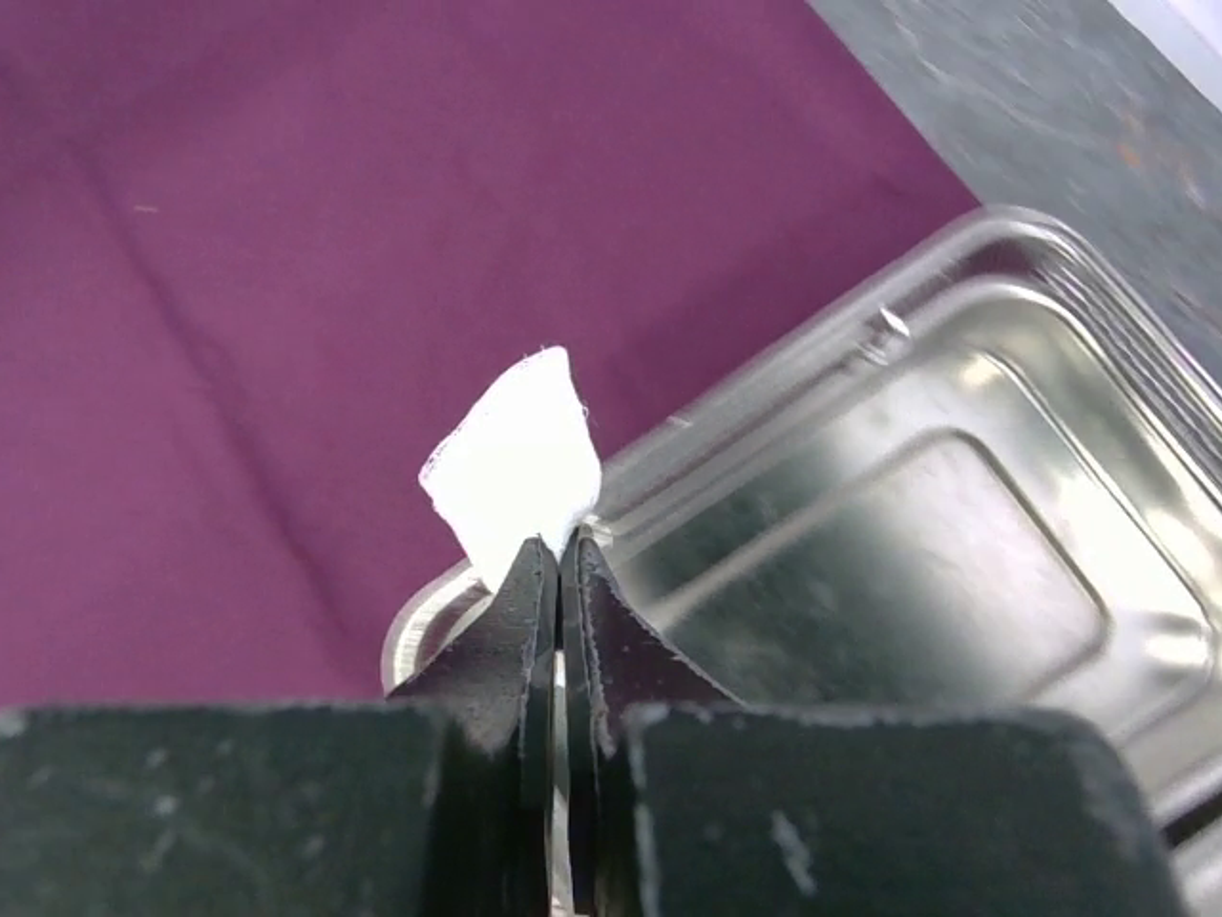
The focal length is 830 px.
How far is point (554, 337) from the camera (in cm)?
33.2
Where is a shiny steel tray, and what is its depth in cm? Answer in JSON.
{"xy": [965, 511], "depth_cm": 29.6}
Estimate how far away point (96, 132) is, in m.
0.373
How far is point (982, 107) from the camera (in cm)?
33.0
